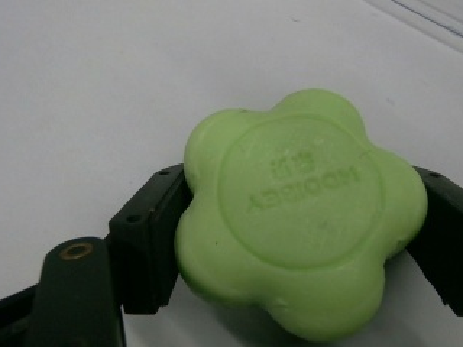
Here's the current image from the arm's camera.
Question: Measure the width of the green soap at x=307, y=208 from the image.
Answer: 5.4 centimeters

Question: In this picture, how far from the camera is the green soap at x=307, y=208?
Answer: 6.6 centimeters

